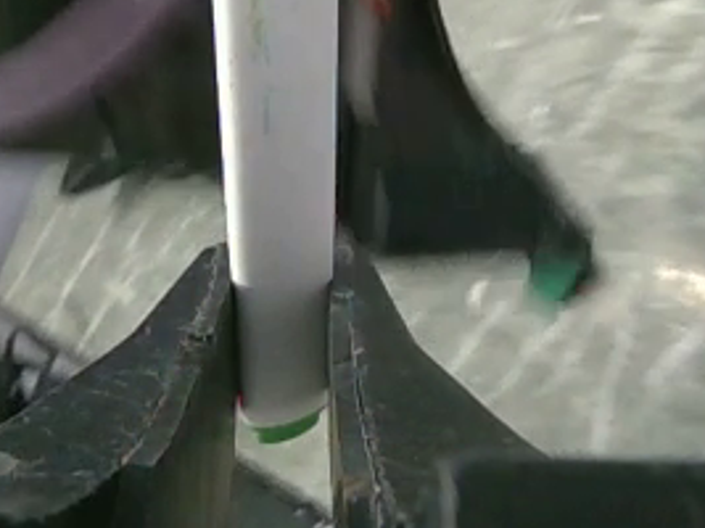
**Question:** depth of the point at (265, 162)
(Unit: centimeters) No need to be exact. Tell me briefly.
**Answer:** I'd say 12 centimetres.

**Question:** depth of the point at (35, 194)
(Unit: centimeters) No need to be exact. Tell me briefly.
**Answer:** I'd say 85 centimetres.

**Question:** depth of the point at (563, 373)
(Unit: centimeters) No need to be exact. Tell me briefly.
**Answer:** I'd say 43 centimetres.

